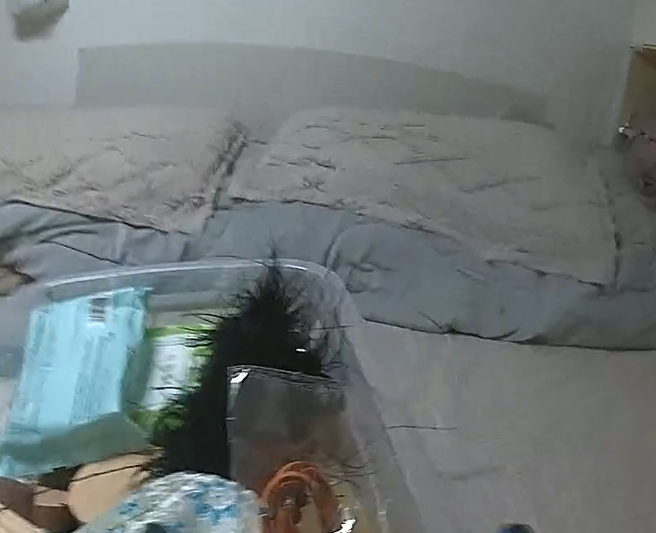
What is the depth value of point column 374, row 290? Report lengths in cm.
77.6 cm.

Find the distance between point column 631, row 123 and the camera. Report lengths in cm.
117.5 cm.

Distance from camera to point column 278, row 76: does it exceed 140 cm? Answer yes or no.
No.

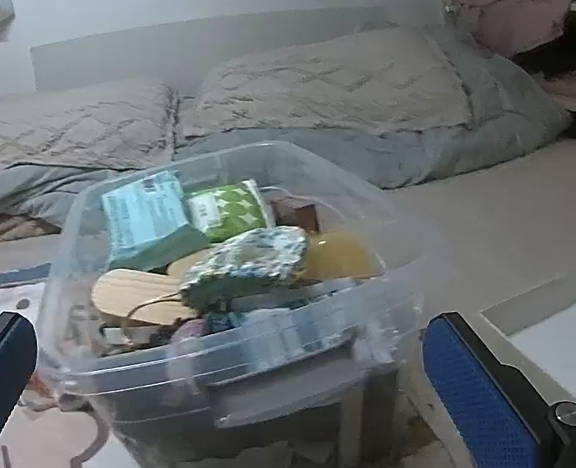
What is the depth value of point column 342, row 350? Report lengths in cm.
24.6 cm.

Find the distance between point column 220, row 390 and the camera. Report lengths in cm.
22.7 cm.

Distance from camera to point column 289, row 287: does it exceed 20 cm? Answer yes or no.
Yes.

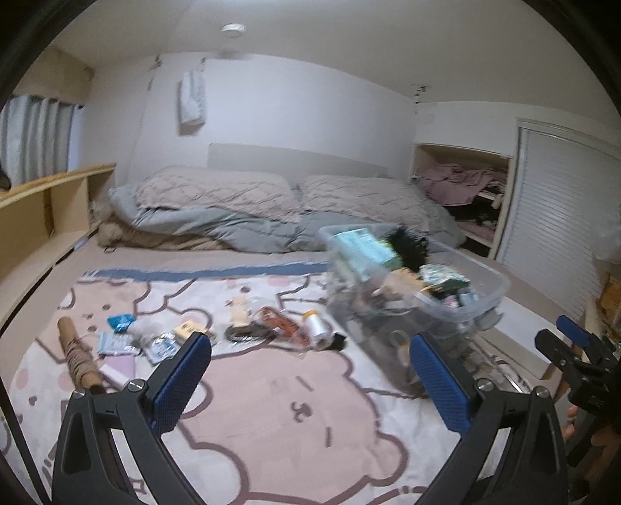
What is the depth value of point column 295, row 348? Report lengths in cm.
42.9 cm.

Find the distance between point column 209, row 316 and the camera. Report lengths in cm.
47.5 cm.

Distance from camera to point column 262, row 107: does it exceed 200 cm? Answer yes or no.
No.

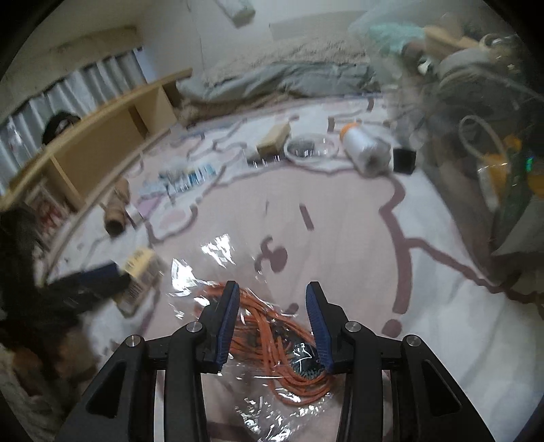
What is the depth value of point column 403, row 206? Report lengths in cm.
16.8 cm.

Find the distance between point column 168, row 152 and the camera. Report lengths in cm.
52.9 cm.

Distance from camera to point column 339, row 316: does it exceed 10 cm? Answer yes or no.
No.

